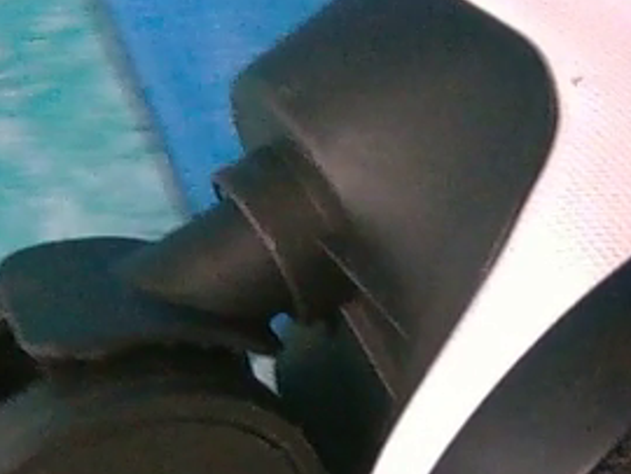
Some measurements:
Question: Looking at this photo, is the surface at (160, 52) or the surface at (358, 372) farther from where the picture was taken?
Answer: surface at (160, 52)

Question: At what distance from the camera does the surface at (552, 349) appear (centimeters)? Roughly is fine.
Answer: 9

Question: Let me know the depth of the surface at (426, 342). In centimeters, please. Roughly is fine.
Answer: 10

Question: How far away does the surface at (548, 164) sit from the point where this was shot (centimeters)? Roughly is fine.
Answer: 10

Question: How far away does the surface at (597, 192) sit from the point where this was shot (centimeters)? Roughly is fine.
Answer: 10

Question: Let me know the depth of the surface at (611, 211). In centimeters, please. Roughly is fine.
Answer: 9

